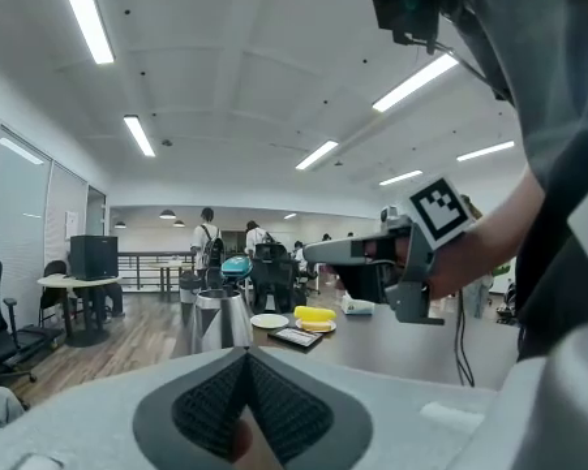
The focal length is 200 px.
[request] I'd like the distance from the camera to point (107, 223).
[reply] Its depth is about 320.3 centimetres.
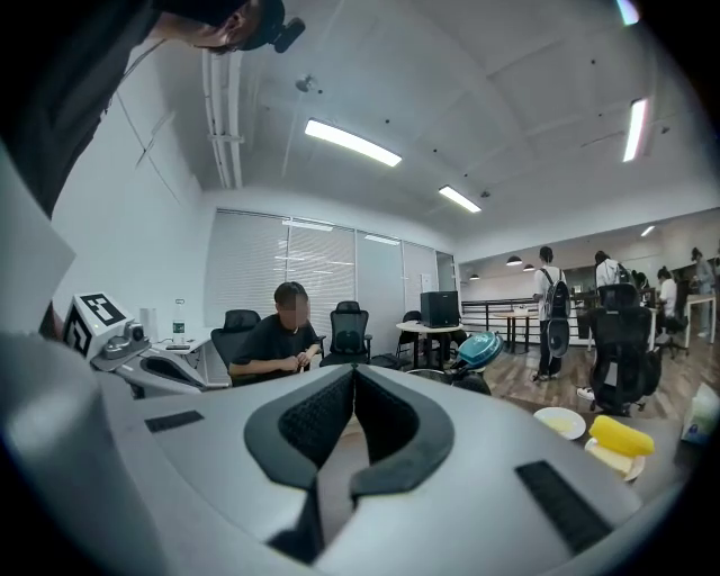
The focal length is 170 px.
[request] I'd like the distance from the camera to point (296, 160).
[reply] Its depth is about 247.0 centimetres.
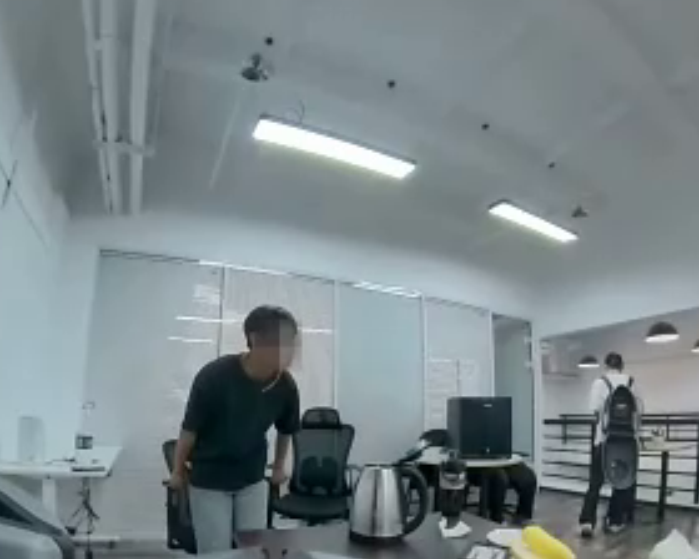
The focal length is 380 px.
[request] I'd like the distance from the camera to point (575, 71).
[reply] Its depth is about 301.2 centimetres.
